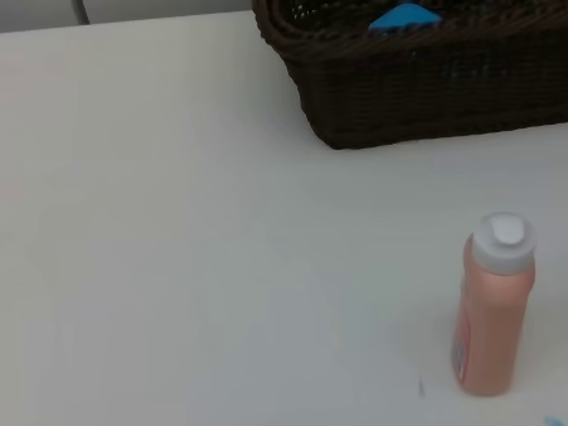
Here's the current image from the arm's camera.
Q: For my lab report, what is the width of the pink bottle? No need to be exact.
A: About 0.03 metres.
Q: Compare the depth of the pink bottle and the dark basket. Which is farther?
A: The dark basket.
Q: Based on this photo, what's the distance between the pink bottle at x=496, y=322 and the dark basket at x=485, y=90? No need to be exact.
A: About 0.23 metres.
